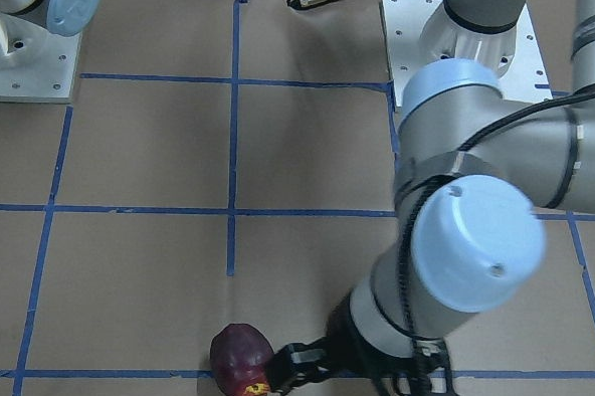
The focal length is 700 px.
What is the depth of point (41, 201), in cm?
96.4
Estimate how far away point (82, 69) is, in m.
1.09
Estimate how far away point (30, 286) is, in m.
0.90
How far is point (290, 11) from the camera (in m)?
1.16
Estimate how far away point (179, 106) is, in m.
1.06
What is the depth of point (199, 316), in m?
0.89
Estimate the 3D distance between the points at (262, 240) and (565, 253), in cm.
41.4
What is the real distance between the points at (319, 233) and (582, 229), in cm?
37.3
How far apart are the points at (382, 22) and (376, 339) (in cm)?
79.2
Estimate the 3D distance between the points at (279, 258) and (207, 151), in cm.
20.8
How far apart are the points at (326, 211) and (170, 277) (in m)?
0.24
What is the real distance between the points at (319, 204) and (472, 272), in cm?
57.7
